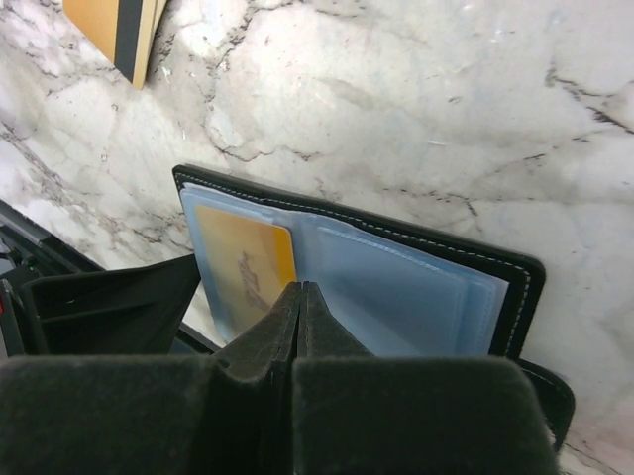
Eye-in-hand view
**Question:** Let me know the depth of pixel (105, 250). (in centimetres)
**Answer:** It's 29.7 cm away.

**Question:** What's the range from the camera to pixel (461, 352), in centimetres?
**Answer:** 13.4 cm from the camera.

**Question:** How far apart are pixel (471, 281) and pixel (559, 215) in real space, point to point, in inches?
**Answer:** Somewhere around 1.2 in.

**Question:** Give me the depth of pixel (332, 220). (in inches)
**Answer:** 5.6 in.

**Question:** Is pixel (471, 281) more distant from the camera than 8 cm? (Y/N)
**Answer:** Y.

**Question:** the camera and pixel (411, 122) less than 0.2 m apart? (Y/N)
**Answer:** Y.

